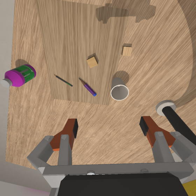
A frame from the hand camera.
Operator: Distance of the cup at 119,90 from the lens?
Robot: 45.7 cm
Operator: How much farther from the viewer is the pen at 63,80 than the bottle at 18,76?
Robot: 9.5 cm
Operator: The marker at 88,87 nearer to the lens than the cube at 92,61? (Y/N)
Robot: N
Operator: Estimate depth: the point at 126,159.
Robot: 83.8 cm
